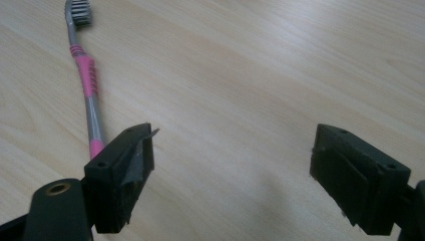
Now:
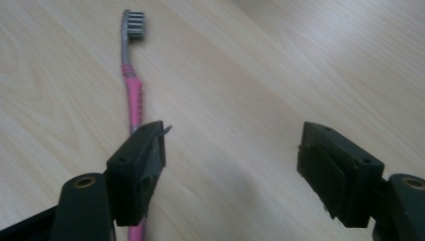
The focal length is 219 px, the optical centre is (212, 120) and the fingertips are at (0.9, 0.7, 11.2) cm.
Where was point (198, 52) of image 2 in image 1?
[148, 28]
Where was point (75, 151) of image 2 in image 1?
[33, 134]
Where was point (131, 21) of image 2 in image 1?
[75, 8]
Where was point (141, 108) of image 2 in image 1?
[95, 81]
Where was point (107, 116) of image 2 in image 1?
[63, 97]
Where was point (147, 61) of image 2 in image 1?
[98, 42]
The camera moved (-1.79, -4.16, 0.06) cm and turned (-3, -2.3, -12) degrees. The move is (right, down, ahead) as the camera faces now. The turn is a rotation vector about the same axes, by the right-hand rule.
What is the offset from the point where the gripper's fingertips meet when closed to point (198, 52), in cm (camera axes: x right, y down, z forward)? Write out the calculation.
In image 1: (148, 28)
Lens distortion: small
Corrected for the turn = (148, 28) rotated by (3, 2.3, 12) degrees = (178, 4)
Shift in y = 4 - 52 = -48 px
Pixels from centre = 4 - 120 = -116 px
Depth = (focal length * move down - pixels from centre * move ahead) / shift = (219 * (-4.16) - (-116) * 0.06) / (-48) = (-911.04 - (-6.96)) / (-48) = -904.08 / (-48) = 18.8 cm
Right of the camera = (x - centre x) * depth / focal length = (198 - 212) * 18.8 / 219 = -1.2 cm
Down from the camera = (y - centre y) * depth / focal length = (52 - 120) * 18.8 / 219 = -5.8 cm
From the fingertips = (right, down, depth) - fingertips = (-1.2, -5.8, 18.8) - (0.9, 0.7, 11.2) = (-2.1, -6.5, 7.6) cm
Between the fingers? no
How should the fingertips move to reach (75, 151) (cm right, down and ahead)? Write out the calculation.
In image 1: (33, 134)
Lens distortion: small
Corrected for the turn = (33, 134) rotated by (3, 2.3, 12) degrees = (49, 87)
Shift in y = 87 - 151 = -64 px
Pixels from centre = 87 - 120 = -33 px
Depth = (focal length * move down - pixels from centre * move ahead) / shift = (219 * (-4.16) - (-33) * 0.06) / (-64) = (-911.04 - (-1.98)) / (-64) = -909.06 / (-64) = 14.2 cm
Right of the camera = (x - centre x) * depth / focal length = (75 - 212) * 14.2 / 219 = -8.9 cm
Down from the camera = (y - centre y) * depth / focal length = (151 - 120) * 14.2 / 219 = 2.0 cm
From the fingertips = (right, down, depth) - fingertips = (-8.9, 2.0, 14.2) - (0.9, 0.7, 11.2) = (-9.8, 1.3, 3.0) cm
Between the fingers? no
